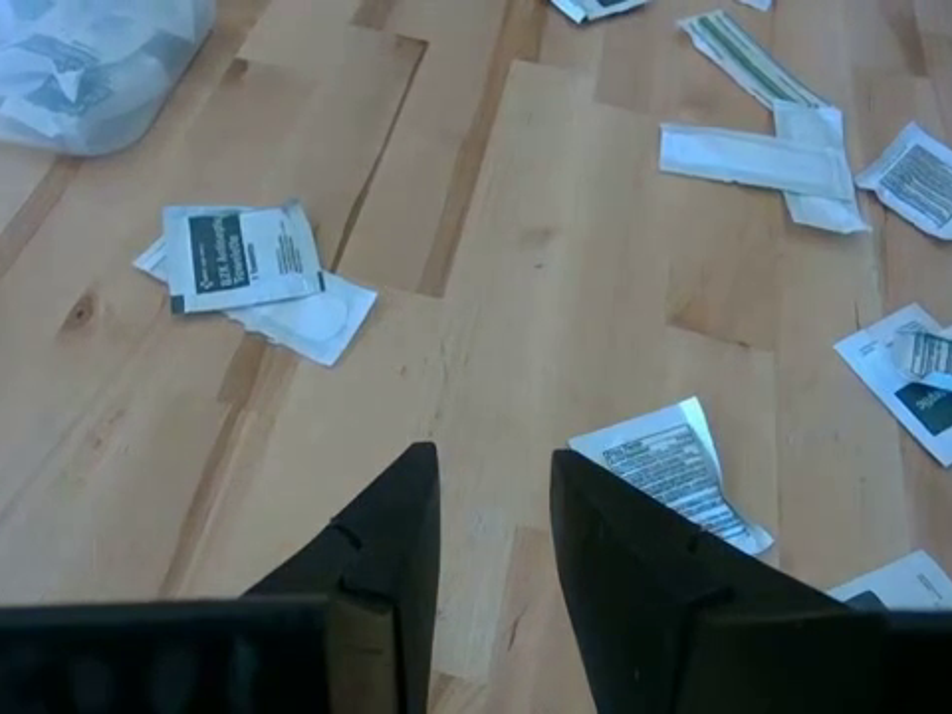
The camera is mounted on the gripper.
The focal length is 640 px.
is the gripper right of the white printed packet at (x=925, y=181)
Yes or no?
No.

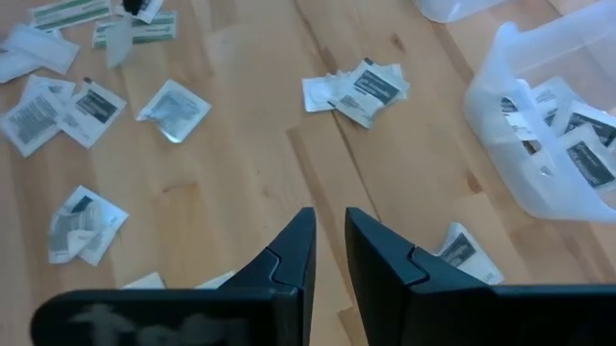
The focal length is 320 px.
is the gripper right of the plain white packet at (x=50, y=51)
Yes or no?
Yes.

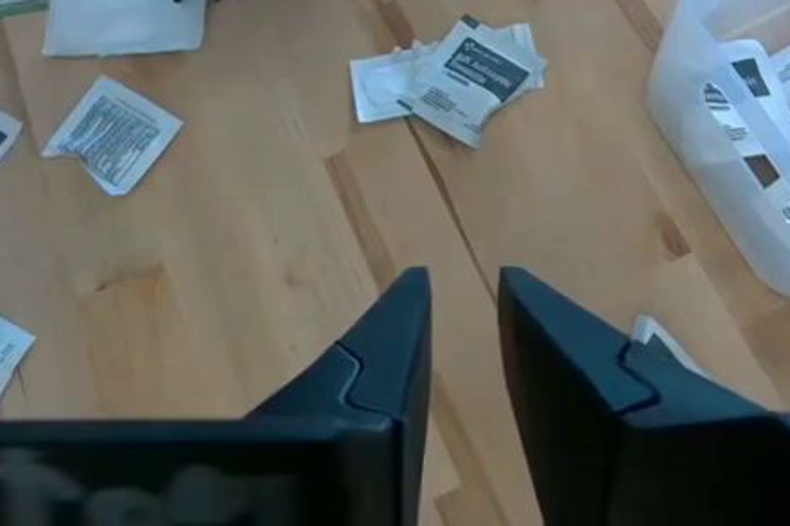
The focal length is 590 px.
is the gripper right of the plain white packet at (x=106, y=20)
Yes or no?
Yes.

